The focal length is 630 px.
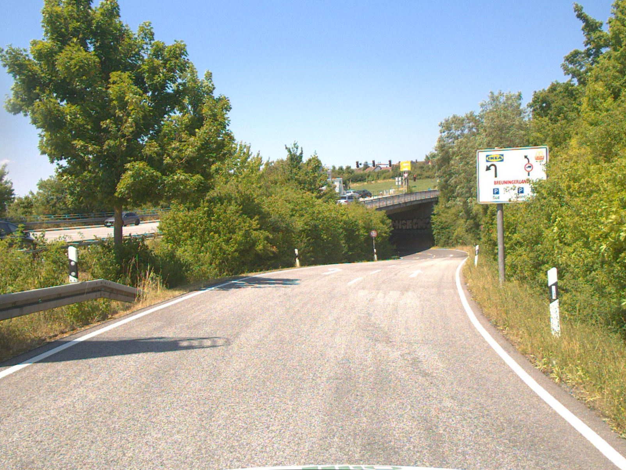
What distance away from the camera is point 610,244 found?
8.79 meters

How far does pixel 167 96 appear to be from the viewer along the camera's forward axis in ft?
57.0

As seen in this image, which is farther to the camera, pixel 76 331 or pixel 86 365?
pixel 76 331

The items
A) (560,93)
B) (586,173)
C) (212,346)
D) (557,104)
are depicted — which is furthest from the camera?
(560,93)

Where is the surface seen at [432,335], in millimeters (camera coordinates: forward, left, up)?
(9295, -1767, -1414)

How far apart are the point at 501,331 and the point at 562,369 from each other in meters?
3.07

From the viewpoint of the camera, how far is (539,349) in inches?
318

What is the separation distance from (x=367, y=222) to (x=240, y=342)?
4716 centimetres

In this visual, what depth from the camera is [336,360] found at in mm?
7564

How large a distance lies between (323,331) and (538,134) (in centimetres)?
1997

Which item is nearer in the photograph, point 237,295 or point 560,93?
point 237,295

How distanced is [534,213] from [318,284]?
6.05 meters

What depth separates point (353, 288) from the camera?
55.3ft

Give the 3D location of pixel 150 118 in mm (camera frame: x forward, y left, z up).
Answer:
(16434, 4225, 2882)

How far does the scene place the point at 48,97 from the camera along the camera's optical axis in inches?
577

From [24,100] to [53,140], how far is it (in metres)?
2.38

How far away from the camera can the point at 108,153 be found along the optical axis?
1569 centimetres

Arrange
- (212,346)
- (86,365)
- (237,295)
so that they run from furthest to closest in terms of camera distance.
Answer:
(237,295), (212,346), (86,365)

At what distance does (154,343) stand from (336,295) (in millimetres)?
6978

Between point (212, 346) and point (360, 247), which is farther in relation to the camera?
point (360, 247)

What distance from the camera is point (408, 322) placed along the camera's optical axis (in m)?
10.6

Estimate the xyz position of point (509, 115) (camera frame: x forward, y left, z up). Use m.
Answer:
(43.13, -13.47, 7.77)

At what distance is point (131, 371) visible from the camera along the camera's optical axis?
6660 mm
